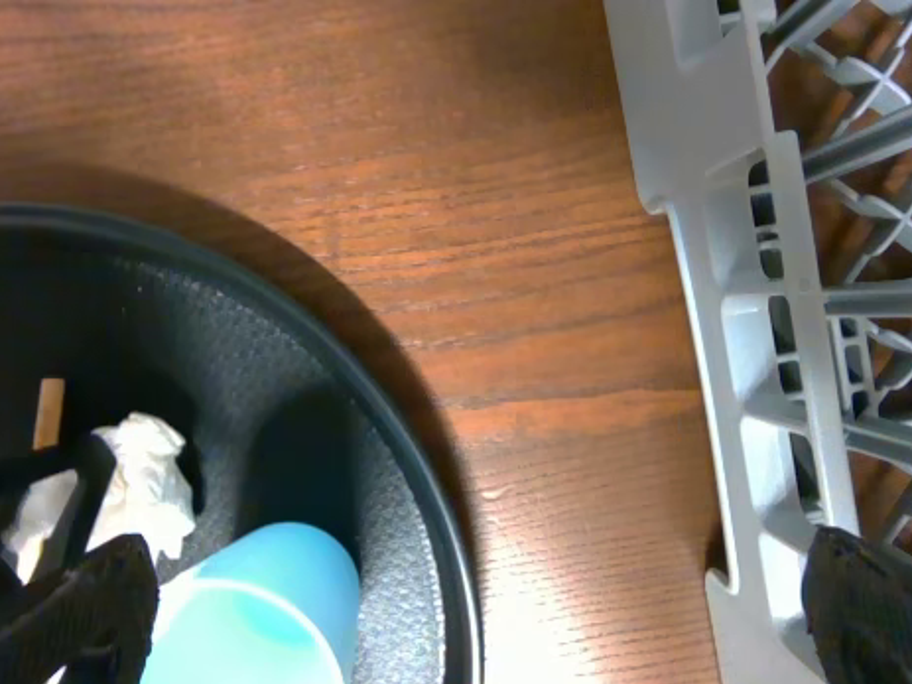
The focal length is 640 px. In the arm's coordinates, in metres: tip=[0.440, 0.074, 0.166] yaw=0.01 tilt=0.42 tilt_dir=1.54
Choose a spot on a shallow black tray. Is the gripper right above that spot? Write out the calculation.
Shallow black tray: at (14, 294)
Spot straight below the gripper: (473, 429)
Error right in the picture: about -0.189 m
Error up in the picture: about 0.055 m
Picture right, in the arm's axes = (cos(yaw), sin(yaw)) = (cos(0.01), sin(0.01)) = (1.000, 0.010)
Picture up, in the arm's axes = (-sin(yaw), cos(yaw)) = (-0.010, 1.000)
Move = error right * picture right + error up * picture up = -0.189 * (1.000, 0.010) + 0.055 * (-0.010, 1.000) = (-0.190, 0.053) m
Goal = tip + move = (0.440, 0.074) + (-0.190, 0.053) = (0.250, 0.127) m
Length of the move = sqrt((-0.190)^2 + 0.053^2) = 0.197 m
Lined up (within 0.02 m)? 0.197 >= 0.02, so no
